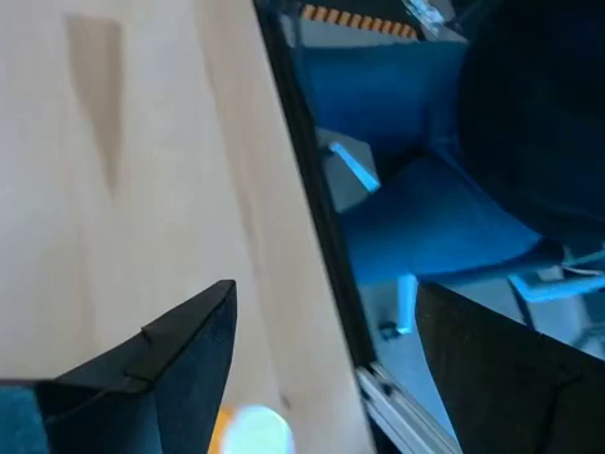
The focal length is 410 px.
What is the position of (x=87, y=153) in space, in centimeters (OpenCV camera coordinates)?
(-11.8, -4.1, 22.3)

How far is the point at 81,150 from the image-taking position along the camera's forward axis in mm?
221

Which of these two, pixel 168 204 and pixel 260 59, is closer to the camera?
pixel 168 204

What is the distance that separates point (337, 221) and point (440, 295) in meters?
0.20

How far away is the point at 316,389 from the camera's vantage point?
9.83 inches

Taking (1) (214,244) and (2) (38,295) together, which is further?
(1) (214,244)

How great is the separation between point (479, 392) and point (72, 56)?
0.26m

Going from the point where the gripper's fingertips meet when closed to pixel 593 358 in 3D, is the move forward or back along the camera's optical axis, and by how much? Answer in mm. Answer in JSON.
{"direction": "back", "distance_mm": 42}

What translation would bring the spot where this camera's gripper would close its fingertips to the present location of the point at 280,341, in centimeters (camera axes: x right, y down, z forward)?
(-2.2, 4.9, 13.8)

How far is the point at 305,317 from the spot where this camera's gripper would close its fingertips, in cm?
15.6

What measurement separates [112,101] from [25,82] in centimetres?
4.4

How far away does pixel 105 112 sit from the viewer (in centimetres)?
23.5

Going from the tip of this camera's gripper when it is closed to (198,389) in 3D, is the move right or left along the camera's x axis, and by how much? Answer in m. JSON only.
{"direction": "left", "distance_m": 0.028}

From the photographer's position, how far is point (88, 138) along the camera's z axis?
22.5cm

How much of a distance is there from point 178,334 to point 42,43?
0.23 m

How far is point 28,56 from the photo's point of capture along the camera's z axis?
8.76 inches

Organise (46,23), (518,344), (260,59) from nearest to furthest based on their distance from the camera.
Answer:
(518,344), (46,23), (260,59)

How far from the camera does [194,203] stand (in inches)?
9.67

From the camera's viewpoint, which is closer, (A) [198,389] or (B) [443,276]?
(A) [198,389]

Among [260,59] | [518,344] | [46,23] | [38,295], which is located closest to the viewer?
[518,344]

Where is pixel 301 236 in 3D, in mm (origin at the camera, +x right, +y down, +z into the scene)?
(0, 6, 277)

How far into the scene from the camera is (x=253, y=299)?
0.809 feet

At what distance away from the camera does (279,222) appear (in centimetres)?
27.2

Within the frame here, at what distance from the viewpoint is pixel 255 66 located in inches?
11.89

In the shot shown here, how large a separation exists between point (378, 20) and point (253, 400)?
6.755 ft

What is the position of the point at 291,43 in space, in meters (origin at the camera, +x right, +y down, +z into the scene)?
(-0.009, -0.147, 0.327)

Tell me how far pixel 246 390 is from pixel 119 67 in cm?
20.7
